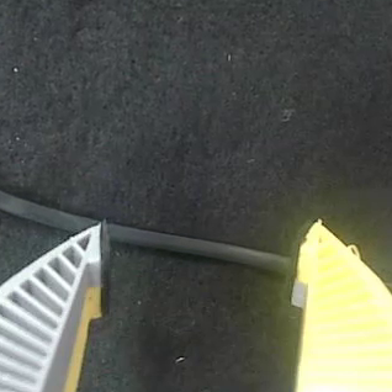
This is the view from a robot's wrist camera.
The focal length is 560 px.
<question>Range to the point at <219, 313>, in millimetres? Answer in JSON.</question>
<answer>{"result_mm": 157}</answer>
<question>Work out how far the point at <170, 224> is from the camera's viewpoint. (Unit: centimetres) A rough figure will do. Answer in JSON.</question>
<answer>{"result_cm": 16}</answer>
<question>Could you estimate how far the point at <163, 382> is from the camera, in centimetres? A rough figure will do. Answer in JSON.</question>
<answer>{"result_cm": 15}</answer>
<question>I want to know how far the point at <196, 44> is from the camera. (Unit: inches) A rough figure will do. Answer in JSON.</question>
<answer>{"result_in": 7}</answer>
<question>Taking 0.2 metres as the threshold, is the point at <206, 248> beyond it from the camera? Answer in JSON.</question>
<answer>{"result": false}</answer>
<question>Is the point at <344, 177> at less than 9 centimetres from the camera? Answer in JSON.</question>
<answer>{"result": false}</answer>
